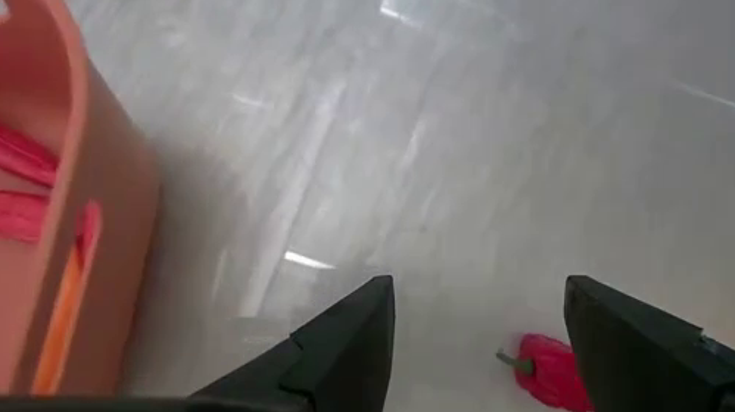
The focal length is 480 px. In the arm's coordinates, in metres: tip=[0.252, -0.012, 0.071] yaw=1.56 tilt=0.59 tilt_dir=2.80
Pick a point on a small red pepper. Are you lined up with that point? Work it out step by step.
Small red pepper: at (545, 362)
Spot straight below the gripper: (424, 312)
Gap right in the image: about 0.040 m
Gap up in the image: about -0.019 m
Image right, in the arm's axes = (cos(yaw), sin(yaw)) = (cos(1.56), sin(1.56)) = (0.011, 1.000)
Image up, in the arm's axes = (-sin(yaw), cos(yaw)) = (-1.000, 0.011)
Move = gap right * image right + gap up * image up = 0.040 * (0.011, 1.000) + (-0.019) * (-1.000, 0.011) = (0.019, 0.040) m
New position = tip + move = (0.252, -0.012) + (0.019, 0.040) = (0.271, 0.028) m
Distance to move = sqrt(0.019^2 + 0.040^2) = 0.044 m
Lined up (within 0.02 m)? 0.044 >= 0.02, so no
